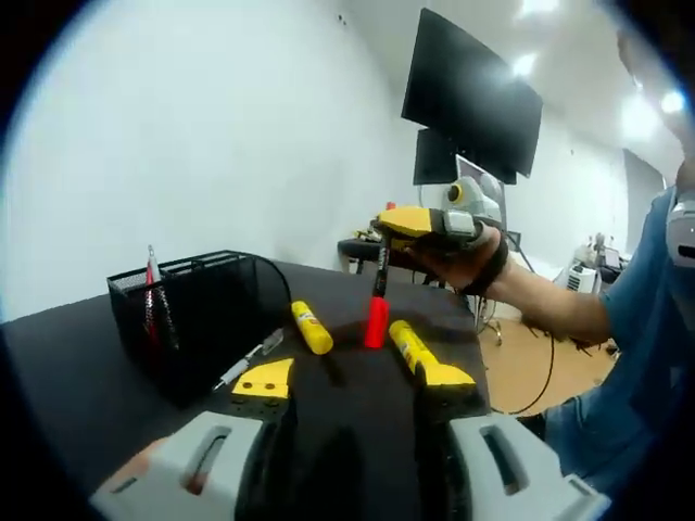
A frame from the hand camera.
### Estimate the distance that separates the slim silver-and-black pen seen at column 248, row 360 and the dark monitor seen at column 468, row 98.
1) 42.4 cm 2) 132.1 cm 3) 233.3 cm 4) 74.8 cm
4

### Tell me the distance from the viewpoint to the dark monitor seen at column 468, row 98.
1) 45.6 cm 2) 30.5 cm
1

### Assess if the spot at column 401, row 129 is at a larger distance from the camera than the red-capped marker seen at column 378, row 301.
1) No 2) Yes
2

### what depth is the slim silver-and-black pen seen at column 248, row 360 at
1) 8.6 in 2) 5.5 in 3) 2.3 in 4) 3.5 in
1

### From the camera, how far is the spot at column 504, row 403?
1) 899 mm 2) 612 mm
1

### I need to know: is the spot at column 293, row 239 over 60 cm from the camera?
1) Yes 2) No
1

